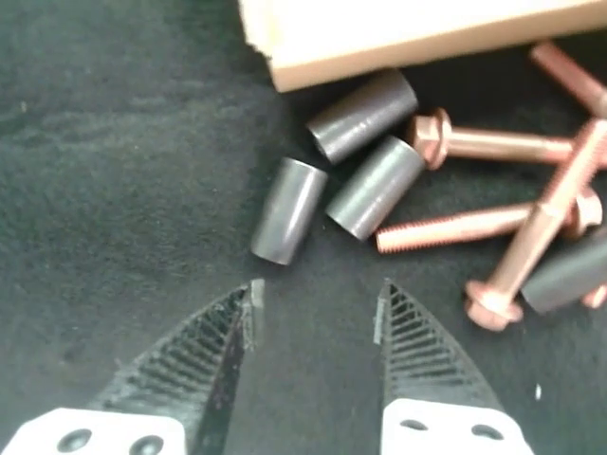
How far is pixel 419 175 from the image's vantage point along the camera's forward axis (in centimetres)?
15.1

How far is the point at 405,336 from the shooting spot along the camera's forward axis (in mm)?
101

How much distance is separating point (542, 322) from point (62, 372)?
0.175 m

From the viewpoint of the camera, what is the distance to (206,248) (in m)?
0.153

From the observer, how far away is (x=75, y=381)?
0.518ft

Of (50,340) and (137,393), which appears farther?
(50,340)

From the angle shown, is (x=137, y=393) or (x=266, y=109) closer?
(x=137, y=393)

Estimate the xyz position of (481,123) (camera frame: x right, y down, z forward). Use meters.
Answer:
(0.065, -0.033, 0.150)

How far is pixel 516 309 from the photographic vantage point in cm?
14.6

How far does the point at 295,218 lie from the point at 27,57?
108mm

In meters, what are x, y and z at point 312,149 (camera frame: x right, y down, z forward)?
(0.006, -0.025, 0.151)

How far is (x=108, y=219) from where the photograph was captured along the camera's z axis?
153 millimetres

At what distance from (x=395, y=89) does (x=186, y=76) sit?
7.1 cm

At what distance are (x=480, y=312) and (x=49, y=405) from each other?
0.157m

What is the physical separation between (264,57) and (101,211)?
7.8 centimetres

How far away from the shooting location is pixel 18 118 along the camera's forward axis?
0.491ft

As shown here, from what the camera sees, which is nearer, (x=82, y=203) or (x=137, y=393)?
(x=137, y=393)

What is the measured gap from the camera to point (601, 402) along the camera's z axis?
15.8 cm

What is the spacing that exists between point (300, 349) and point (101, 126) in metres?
0.105

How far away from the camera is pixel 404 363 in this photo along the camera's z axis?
0.091 meters

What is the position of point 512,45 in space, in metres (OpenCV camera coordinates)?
(0.073, -0.059, 0.145)
